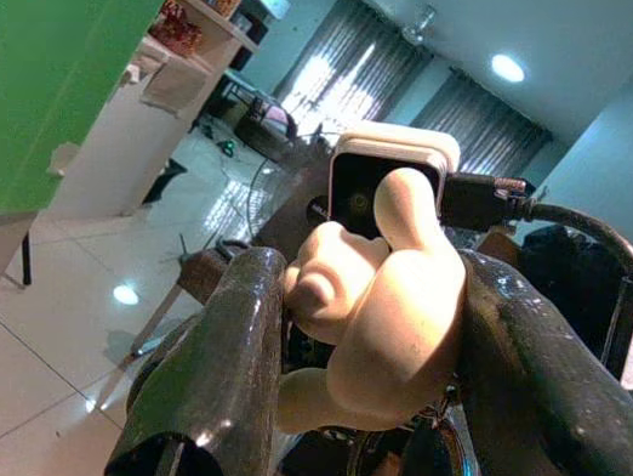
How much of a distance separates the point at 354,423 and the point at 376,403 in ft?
0.040

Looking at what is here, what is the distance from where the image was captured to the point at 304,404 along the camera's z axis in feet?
0.327

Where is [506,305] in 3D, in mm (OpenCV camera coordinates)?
(29, 10, 75)

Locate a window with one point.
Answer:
(337,66)

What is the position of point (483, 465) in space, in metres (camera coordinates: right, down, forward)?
(0.025, 0.035, 0.075)

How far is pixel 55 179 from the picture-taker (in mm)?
582

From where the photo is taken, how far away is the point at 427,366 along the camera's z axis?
8.3 cm

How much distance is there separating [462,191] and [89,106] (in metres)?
0.499

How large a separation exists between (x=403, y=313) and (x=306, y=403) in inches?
1.22

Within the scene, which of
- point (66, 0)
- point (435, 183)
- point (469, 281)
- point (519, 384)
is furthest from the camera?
point (66, 0)

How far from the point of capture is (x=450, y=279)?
0.088 m

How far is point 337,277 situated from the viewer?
0.092 metres

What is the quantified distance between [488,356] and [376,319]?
1.9cm

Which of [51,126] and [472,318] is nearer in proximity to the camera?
[472,318]

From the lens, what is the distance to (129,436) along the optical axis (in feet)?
0.198

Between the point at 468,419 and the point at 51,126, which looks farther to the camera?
the point at 51,126

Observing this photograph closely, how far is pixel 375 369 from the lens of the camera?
83 mm

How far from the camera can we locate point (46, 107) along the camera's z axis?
1.619ft
